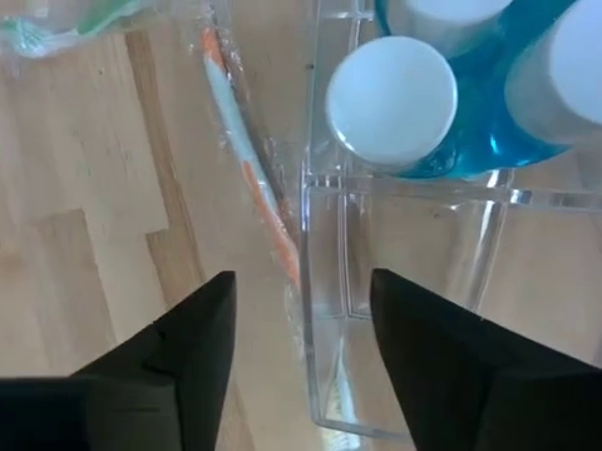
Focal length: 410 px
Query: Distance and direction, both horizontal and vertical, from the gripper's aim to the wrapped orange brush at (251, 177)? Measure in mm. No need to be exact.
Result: left by 20 mm and up by 11 mm
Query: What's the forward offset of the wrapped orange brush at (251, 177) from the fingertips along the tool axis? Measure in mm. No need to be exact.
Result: 78 mm
